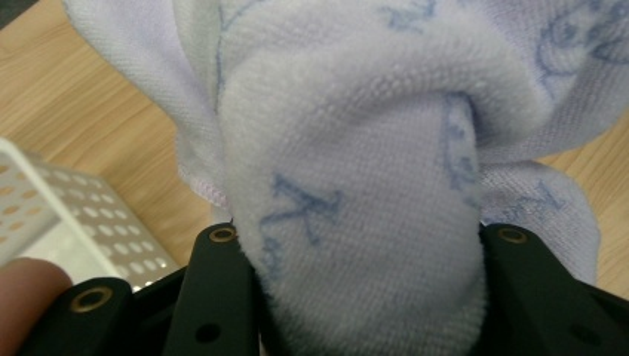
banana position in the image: No banana in view.
pixel (463, 189) depth (from camera) (centimetres): 6.9
distance camera to pixel (594, 208) (centimetres): 23.5
the cloth at pixel (356, 200)-to-pixel (21, 113) depth gap (centimetres): 19.1
